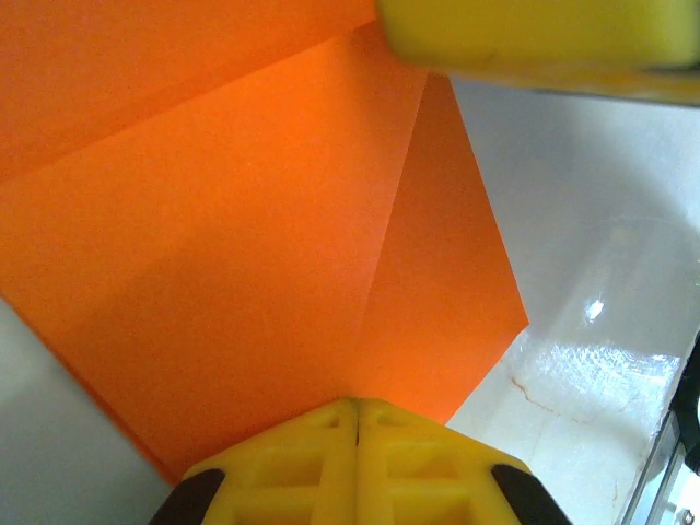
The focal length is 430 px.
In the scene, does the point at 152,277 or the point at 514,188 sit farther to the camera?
the point at 514,188

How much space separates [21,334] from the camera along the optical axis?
5.9 centimetres

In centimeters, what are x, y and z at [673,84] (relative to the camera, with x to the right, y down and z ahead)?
(3.3, -1.8, 4.4)

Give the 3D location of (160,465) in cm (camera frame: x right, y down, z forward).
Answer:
(-3.2, 3.4, 7.1)

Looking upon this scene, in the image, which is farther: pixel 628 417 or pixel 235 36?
pixel 628 417

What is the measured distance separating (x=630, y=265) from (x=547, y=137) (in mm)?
85

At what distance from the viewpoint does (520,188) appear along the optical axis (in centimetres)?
12.7

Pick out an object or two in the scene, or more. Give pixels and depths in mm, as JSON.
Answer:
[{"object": "paper", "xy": [242, 252], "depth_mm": 74}]

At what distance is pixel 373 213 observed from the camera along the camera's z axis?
91 mm

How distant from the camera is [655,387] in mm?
213

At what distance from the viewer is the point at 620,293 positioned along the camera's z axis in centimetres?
17.8

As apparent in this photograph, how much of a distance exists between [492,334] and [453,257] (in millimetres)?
30

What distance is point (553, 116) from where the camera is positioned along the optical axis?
0.135 meters

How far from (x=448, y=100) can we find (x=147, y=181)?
0.072 meters

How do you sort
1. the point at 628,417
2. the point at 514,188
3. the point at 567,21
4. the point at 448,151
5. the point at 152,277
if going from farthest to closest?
the point at 628,417 > the point at 514,188 > the point at 448,151 > the point at 152,277 > the point at 567,21

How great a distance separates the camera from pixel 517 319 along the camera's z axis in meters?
0.132

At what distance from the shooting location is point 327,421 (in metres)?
0.081

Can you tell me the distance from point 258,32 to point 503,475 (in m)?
0.081
